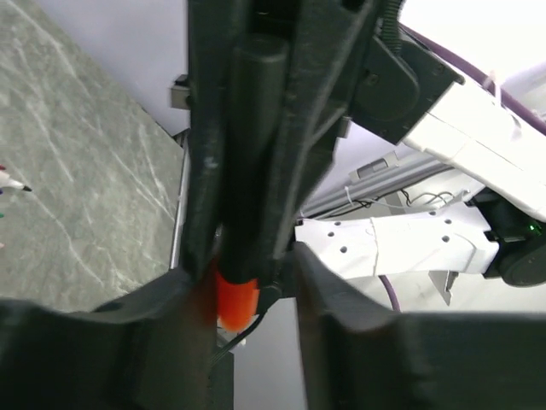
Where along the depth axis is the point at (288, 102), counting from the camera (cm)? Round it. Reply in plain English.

The estimated depth of the point at (288, 102) from the camera is 9 cm.

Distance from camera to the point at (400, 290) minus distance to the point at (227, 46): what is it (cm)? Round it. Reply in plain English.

The range offset of the point at (400, 290) beyond the point at (227, 46) is 116 cm.

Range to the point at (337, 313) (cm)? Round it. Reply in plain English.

The picture puts the point at (337, 313) at a depth of 7 cm.

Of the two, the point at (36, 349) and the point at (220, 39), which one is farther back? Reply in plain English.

Measured from the camera, the farther of the point at (36, 349) and the point at (220, 39) is the point at (220, 39).

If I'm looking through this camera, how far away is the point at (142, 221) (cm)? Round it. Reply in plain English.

The depth of the point at (142, 221) is 39 cm.

